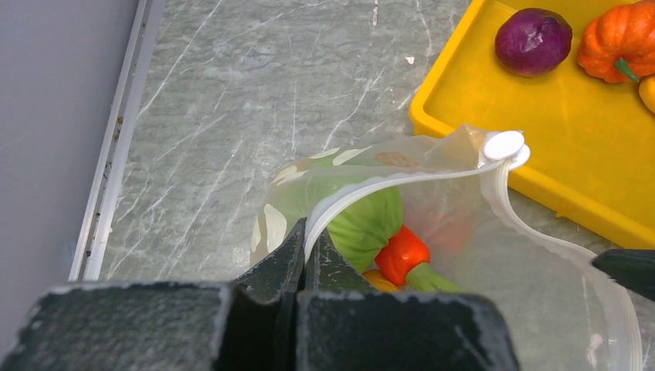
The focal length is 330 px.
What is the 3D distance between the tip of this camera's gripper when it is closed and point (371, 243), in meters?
0.08

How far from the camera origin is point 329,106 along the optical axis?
1.288ft

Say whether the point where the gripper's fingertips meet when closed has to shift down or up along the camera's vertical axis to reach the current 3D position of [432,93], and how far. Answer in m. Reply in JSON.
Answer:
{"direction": "up", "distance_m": 0.112}

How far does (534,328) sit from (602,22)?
0.32 metres

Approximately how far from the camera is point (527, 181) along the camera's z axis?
0.31m

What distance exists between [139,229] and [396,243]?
27.6 cm

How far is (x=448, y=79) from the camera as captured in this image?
1.294 feet

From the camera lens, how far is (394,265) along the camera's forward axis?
0.27 metres

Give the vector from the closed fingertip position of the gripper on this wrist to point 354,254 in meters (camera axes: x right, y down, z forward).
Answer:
(0.024, 0.025, 0.061)

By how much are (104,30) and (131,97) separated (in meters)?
0.10

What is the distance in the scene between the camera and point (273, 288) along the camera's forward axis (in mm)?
75

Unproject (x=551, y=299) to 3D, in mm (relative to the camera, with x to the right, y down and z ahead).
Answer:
(227, 113, 333)

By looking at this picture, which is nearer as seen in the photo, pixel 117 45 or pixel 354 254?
pixel 354 254

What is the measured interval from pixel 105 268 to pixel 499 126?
462 mm

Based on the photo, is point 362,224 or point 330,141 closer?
point 362,224

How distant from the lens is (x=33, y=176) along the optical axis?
0.34 meters

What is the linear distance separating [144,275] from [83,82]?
24.3cm

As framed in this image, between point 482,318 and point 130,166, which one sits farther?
point 130,166

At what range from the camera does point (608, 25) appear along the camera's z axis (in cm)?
33.6

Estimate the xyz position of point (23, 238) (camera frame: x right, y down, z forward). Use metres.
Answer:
(-0.302, 0.051, 0.329)

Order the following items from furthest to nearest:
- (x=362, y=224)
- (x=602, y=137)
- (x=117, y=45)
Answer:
(x=117, y=45), (x=602, y=137), (x=362, y=224)

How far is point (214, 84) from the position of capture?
404 mm

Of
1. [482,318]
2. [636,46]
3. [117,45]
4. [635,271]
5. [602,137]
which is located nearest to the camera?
[482,318]

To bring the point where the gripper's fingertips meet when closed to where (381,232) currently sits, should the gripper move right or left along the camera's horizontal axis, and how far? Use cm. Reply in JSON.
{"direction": "right", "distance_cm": 4.3}

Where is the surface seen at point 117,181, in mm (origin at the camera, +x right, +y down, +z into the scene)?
(-241, -7, 381)

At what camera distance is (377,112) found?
15.33 inches

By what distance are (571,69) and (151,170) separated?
19.97 inches
